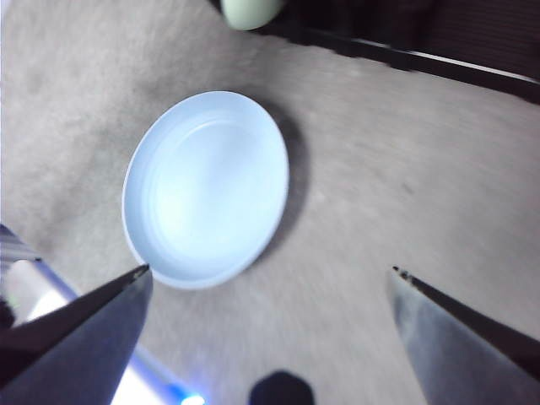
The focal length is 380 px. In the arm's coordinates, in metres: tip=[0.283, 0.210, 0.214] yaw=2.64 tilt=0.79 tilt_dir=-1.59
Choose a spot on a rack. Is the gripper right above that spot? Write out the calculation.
Rack: at (472, 63)
Spot straight below the gripper: (377, 302)
Error right in the image ≈ 0.090 m
Error up in the image ≈ 0.177 m
Image right, in the arm's axes = (cos(yaw), sin(yaw)) = (cos(2.64), sin(2.64)) = (-0.877, 0.481)
Image up, in the arm's axes = (-sin(yaw), cos(yaw)) = (-0.481, -0.877)
Move = error right × image right + error up × image up = 0.090 × (-0.877, 0.481) + 0.177 × (-0.481, -0.877) = (-0.164, -0.112) m
Target = tip + move = (0.283, 0.210) + (-0.164, -0.112) = (0.119, 0.098) m
Distance to move = √((-0.164)² + (-0.112)²) = 0.199 m
Lined up (within 0.02 m)? 0.199 ≥ 0.02, so no
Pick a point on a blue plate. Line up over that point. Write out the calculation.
Blue plate: at (207, 186)
Spot straight below the gripper: (377, 302)
Error right in the image ≈ -0.166 m
Error up in the image ≈ 0.120 m
Image right, in the arm's axes = (cos(yaw), sin(yaw)) = (cos(2.64), sin(2.64)) = (-0.877, 0.481)
Image up, in the arm's axes = (-sin(yaw), cos(yaw)) = (-0.481, -0.877)
Move = error right × image right + error up × image up = -0.166 × (-0.877, 0.481) + 0.120 × (-0.481, -0.877) = (0.088, -0.185) m
Target = tip + move = (0.283, 0.210) + (0.088, -0.185) = (0.371, 0.025) m
Distance to move = √(0.088² + (-0.185)²) = 0.205 m
Lined up before the move (within 0.02 m)? 0.205 ≥ 0.02, so no
